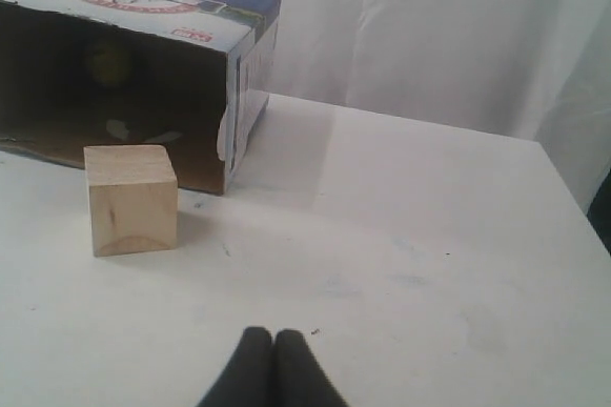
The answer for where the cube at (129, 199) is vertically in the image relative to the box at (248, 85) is down.
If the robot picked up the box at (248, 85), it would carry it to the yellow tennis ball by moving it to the left in the frame.
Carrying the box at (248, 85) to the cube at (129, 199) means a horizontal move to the left in the frame.
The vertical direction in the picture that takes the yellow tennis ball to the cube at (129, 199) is down.
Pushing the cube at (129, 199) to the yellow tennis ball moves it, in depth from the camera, farther
